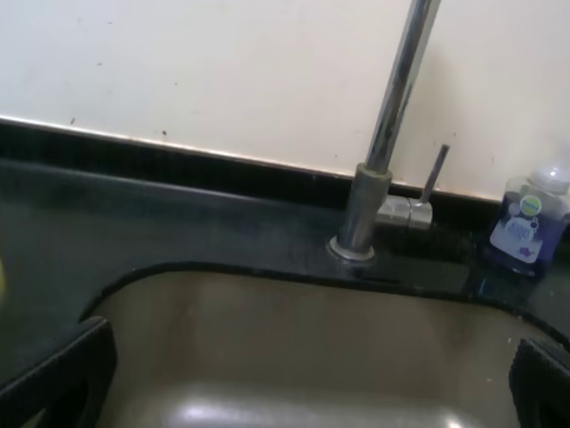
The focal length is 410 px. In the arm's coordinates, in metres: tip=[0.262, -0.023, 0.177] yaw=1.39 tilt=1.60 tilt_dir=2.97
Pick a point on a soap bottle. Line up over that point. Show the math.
Soap bottle: at (528, 215)
Where the gripper would land: below the image
Offset right in the image ~ 0.242 m
Offset up in the image ~ 0.313 m
Image right, in the arm's axes = (cos(yaw), sin(yaw)) = (cos(1.39), sin(1.39)) = (0.180, 0.984)
Image up, in the arm's axes = (-sin(yaw), cos(yaw)) = (-0.984, 0.180)
Move = offset right * image right + offset up * image up = 0.242 * (0.180, 0.984) + 0.313 * (-0.984, 0.180) = (-0.264, 0.294) m
Target = tip + move = (0.262, -0.023) + (-0.264, 0.294) = (-0.002, 0.271) m
Length of the move = sqrt((-0.264)**2 + 0.294**2) = 0.395 m
Lined up before the move (within 0.02 m)? 0.395 >= 0.02, so no
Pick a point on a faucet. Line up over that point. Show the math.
Faucet: at (396, 117)
Where the gripper would land: below the image
Offset right in the image ~ 0.071 m
Offset up in the image ~ 0.289 m
Image right, in the arm's axes = (cos(yaw), sin(yaw)) = (cos(1.39), sin(1.39)) = (0.180, 0.984)
Image up, in the arm's axes = (-sin(yaw), cos(yaw)) = (-0.984, 0.180)
Move = offset right * image right + offset up * image up = 0.071 * (0.180, 0.984) + 0.289 * (-0.984, 0.180) = (-0.272, 0.122) m
Target = tip + move = (0.262, -0.023) + (-0.272, 0.122) = (-0.010, 0.099) m
Length of the move = sqrt((-0.272)**2 + 0.122**2) = 0.298 m
Lined up before the move (within 0.02 m)? 0.298 >= 0.02, so no
